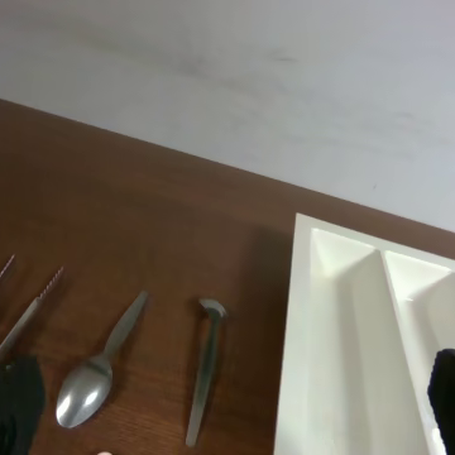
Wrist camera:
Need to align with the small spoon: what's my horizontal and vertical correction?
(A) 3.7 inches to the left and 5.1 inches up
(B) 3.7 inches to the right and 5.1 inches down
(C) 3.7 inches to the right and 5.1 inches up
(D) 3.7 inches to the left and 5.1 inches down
D
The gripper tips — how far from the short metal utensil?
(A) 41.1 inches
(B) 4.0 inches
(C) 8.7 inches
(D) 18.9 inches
C
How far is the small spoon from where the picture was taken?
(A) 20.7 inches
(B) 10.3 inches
B
